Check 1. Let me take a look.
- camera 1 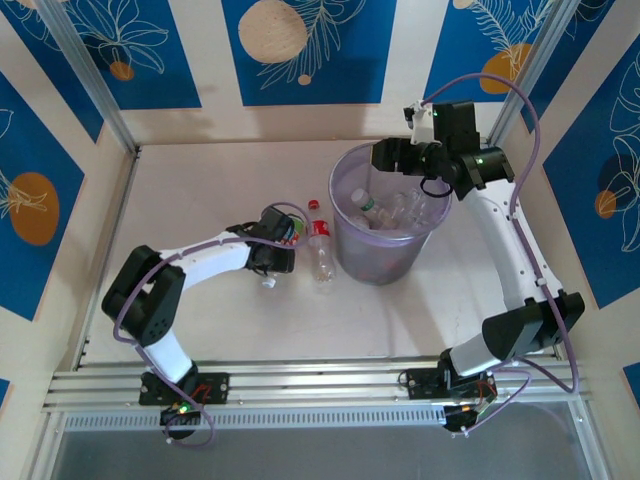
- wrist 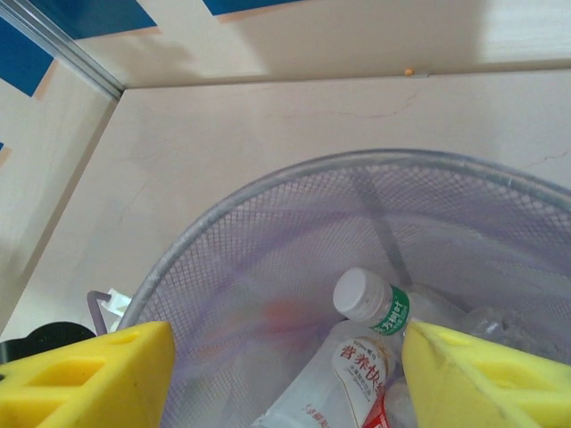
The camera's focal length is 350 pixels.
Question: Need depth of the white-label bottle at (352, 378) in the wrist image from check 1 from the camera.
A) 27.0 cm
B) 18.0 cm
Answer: A

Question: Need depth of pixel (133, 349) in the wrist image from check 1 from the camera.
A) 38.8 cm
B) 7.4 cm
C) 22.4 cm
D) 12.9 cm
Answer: B

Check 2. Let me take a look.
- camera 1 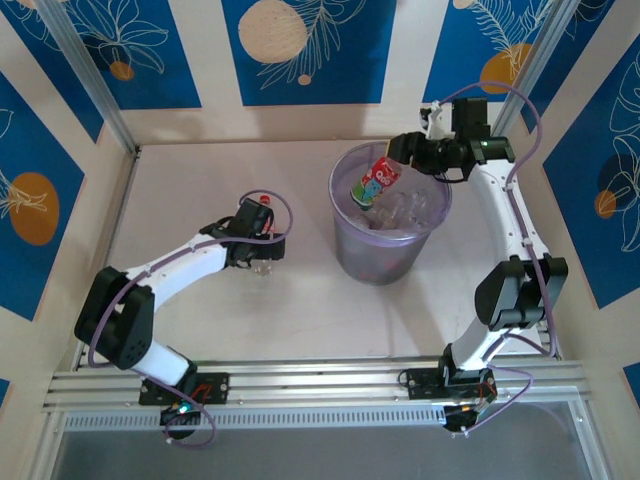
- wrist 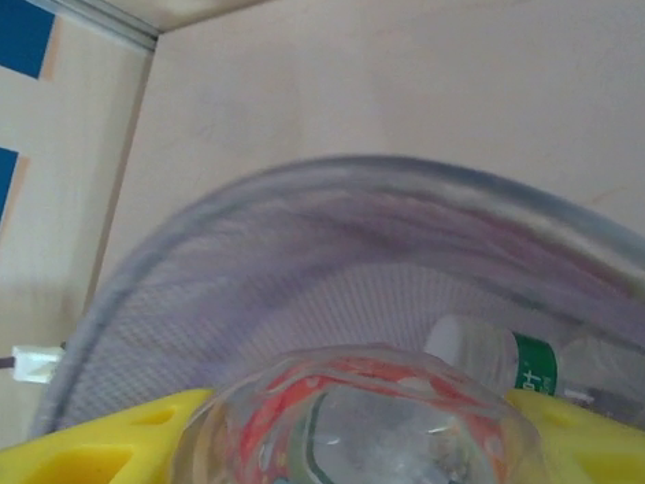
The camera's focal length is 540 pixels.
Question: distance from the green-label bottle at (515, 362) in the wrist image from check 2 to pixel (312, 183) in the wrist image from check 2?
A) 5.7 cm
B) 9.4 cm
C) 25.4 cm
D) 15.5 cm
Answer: D

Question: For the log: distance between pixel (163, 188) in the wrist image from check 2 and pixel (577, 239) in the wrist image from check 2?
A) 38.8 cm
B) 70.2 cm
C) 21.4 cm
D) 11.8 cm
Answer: B

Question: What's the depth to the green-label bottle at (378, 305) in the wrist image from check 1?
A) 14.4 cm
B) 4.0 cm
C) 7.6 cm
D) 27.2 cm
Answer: D

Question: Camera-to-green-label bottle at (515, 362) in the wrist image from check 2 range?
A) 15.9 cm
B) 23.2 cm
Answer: B

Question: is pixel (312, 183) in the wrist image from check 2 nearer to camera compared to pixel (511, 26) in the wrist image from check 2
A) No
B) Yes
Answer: B

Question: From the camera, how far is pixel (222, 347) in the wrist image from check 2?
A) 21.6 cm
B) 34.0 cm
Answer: A

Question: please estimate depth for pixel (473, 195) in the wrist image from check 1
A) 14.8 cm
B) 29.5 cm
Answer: A

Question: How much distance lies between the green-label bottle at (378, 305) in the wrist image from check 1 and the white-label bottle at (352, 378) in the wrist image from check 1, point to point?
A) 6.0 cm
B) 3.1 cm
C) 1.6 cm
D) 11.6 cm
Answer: A

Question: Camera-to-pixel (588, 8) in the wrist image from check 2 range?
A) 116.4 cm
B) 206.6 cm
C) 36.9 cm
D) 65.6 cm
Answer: C

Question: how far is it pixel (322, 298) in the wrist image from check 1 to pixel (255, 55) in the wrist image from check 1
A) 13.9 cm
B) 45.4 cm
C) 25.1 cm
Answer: B

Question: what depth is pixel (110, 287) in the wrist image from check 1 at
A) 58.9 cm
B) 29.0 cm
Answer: A

